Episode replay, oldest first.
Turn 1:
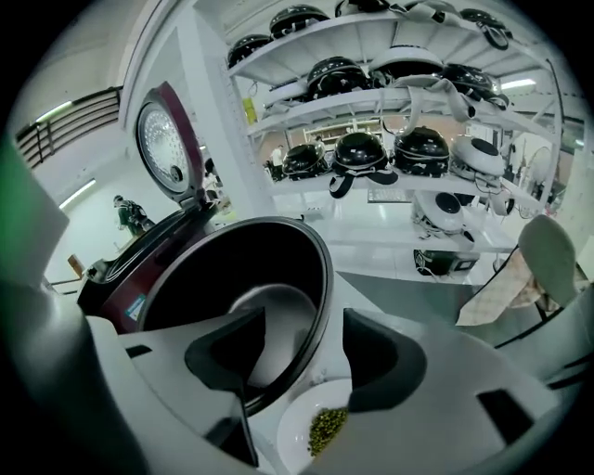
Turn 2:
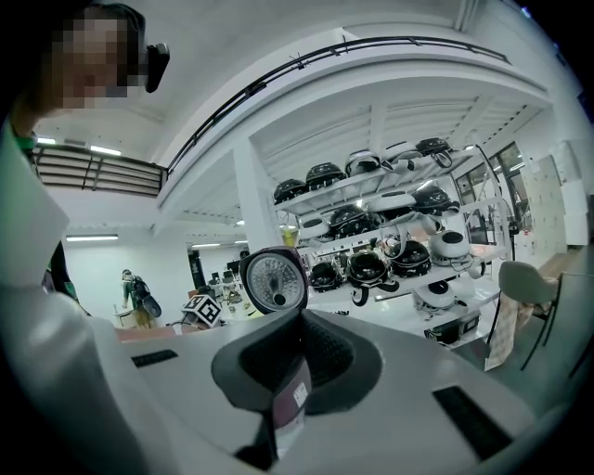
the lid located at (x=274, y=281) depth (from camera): 0.511 metres
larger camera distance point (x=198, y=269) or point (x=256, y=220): Point (x=198, y=269)
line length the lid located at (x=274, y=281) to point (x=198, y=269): 5.985 metres
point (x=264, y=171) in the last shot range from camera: 1.362 metres
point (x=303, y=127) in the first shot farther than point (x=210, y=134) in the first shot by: 0.384 metres
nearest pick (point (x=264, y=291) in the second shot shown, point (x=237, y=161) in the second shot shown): Point (x=264, y=291) in the second shot shown
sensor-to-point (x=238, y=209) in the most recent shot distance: 3.584 metres
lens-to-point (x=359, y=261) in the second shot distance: 1.146 metres
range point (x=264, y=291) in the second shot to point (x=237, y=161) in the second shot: 1.326 metres
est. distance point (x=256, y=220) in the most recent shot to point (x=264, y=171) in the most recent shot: 0.606 metres
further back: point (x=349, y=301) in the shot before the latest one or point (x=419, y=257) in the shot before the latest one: Point (x=419, y=257) in the shot before the latest one
